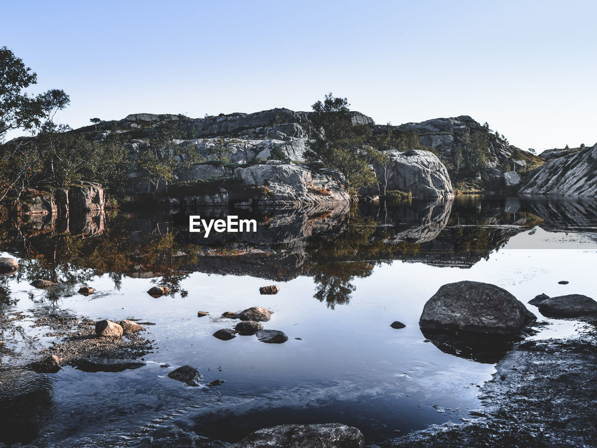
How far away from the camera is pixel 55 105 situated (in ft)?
229

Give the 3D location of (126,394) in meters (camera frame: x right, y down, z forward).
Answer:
(-3.50, 3.46, 8.81)

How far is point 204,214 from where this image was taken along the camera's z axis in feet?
199

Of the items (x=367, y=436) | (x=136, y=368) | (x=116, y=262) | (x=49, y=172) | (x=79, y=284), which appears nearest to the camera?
(x=367, y=436)

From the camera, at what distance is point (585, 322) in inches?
527

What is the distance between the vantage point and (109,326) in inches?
473

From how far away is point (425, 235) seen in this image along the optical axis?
3547 cm

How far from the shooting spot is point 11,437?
7130mm

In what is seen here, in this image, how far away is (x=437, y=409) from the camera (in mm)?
8471

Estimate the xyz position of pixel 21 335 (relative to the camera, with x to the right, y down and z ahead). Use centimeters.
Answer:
(-770, 311, 1195)

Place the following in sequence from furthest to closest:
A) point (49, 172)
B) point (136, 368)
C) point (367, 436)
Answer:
point (49, 172) > point (136, 368) > point (367, 436)

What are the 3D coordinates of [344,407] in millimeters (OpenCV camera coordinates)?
(884, 3525, 8480)

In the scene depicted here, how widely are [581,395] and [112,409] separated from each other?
906 centimetres

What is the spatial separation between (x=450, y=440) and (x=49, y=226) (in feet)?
146

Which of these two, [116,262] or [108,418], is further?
[116,262]

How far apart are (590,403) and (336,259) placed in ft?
54.5

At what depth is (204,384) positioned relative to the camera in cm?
929

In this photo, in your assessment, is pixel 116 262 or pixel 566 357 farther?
pixel 116 262

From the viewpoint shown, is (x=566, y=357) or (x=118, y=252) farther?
(x=118, y=252)

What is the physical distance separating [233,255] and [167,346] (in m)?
15.1

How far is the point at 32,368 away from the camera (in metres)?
9.76

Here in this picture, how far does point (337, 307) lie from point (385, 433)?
7.79 meters

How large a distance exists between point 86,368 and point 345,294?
9.81m
